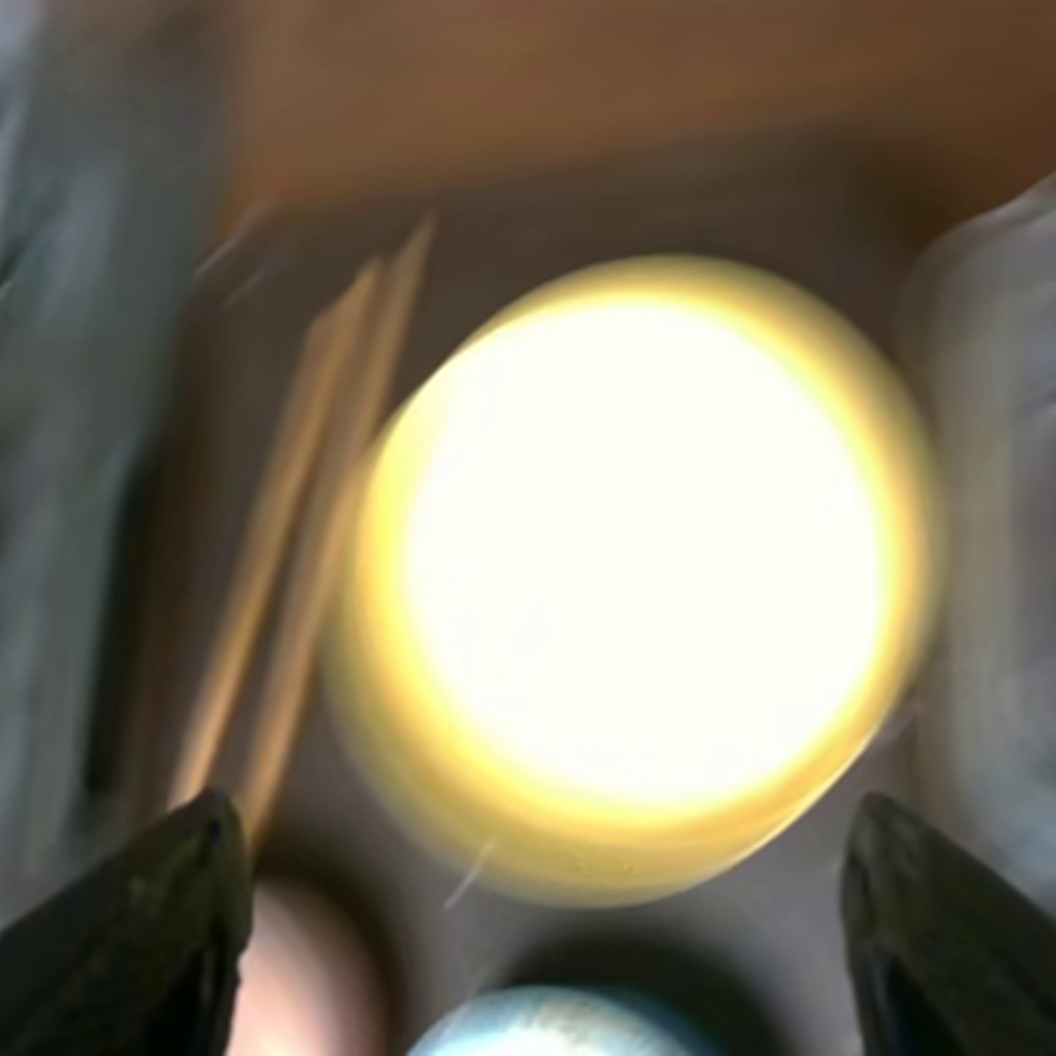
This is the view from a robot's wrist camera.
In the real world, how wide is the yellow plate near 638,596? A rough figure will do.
about 223 mm
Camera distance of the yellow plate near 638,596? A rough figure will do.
about 313 mm
